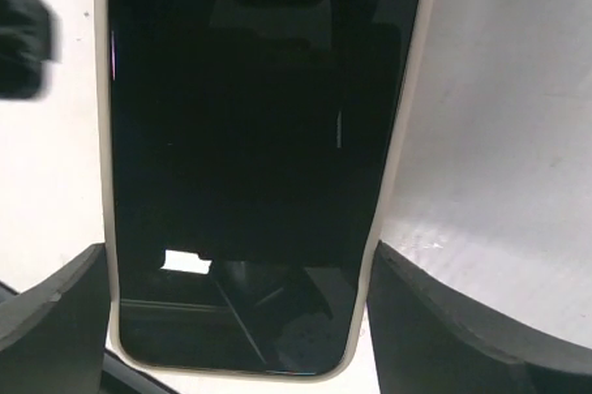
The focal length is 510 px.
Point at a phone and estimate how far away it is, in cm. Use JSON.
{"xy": [264, 1], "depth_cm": 11.4}
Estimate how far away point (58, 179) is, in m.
0.220
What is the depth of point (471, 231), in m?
0.153
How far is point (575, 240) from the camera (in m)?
0.142
